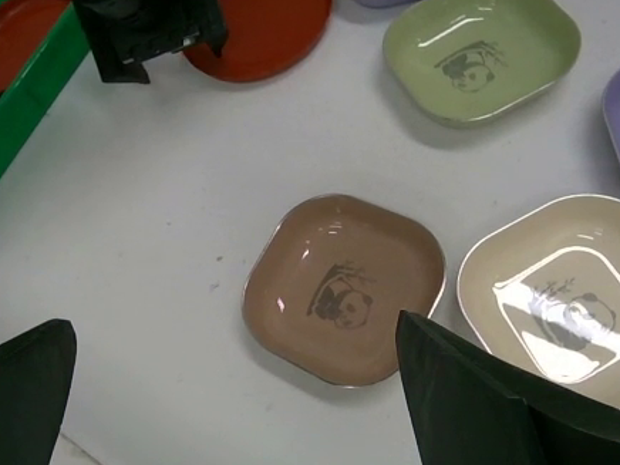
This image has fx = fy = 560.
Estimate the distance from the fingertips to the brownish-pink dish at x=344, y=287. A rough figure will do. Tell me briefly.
Close to 32 centimeters.

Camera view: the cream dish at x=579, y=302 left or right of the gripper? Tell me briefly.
Pretty sure it's right.

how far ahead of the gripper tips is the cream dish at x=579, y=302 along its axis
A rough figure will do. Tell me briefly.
About 15 centimeters, forward only.

